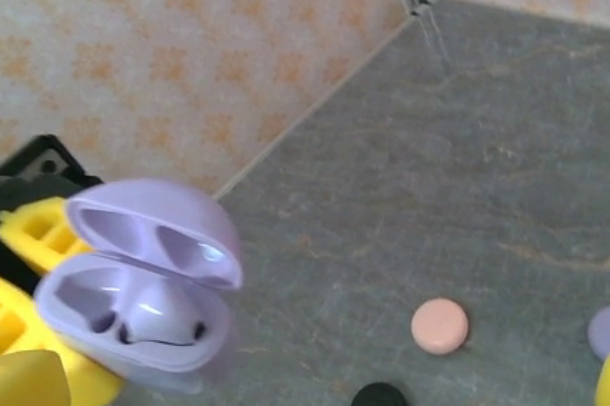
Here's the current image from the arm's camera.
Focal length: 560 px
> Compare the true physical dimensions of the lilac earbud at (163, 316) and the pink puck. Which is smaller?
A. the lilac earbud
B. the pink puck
A
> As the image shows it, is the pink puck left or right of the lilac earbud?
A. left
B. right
B
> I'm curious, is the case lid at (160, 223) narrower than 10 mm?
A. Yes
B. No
B
